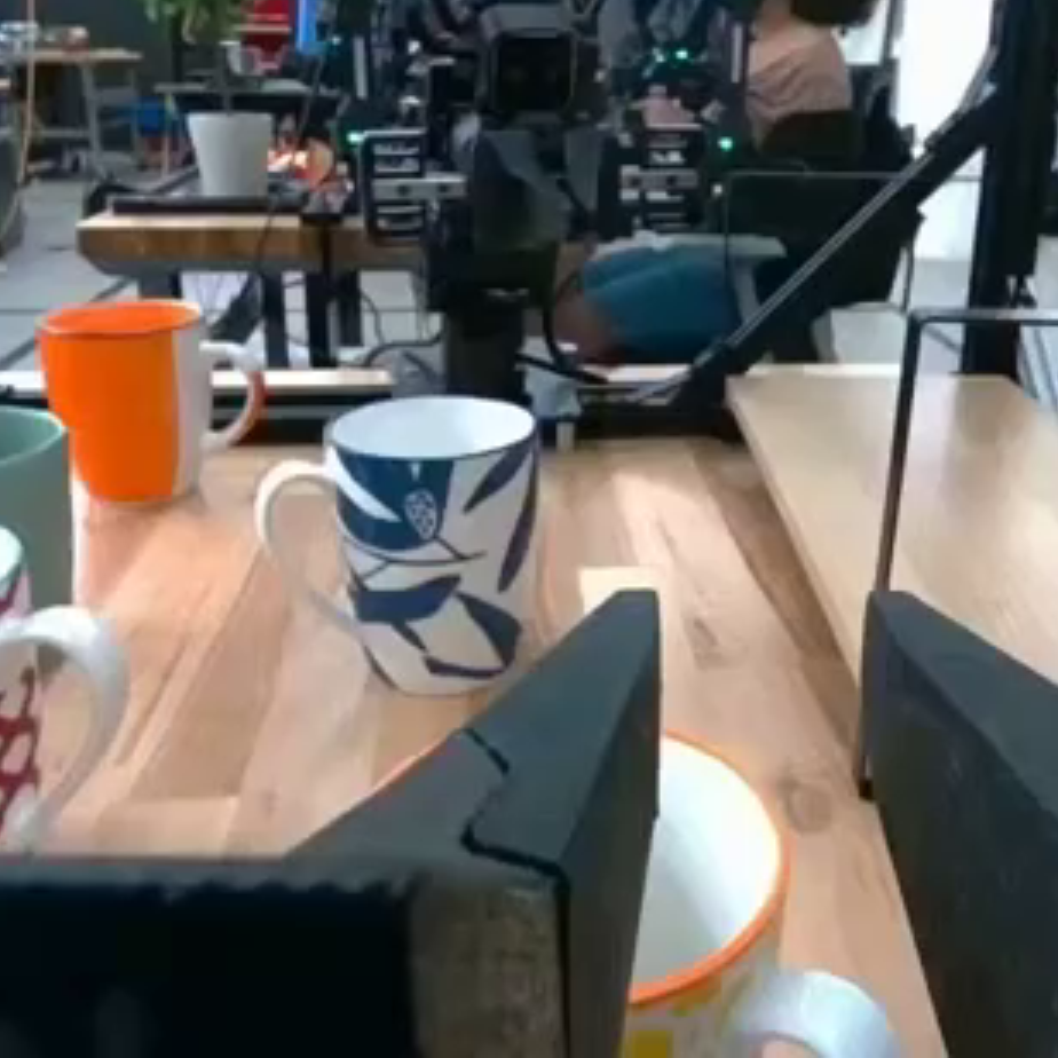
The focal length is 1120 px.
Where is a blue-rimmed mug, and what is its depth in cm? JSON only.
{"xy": [427, 468], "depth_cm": 41.2}
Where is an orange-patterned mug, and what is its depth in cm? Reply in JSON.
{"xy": [128, 358], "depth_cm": 60.0}
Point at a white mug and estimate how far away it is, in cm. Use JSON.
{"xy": [716, 1001], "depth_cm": 18.3}
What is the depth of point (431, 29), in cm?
61.1
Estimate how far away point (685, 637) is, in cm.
50.3
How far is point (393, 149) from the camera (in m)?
0.574
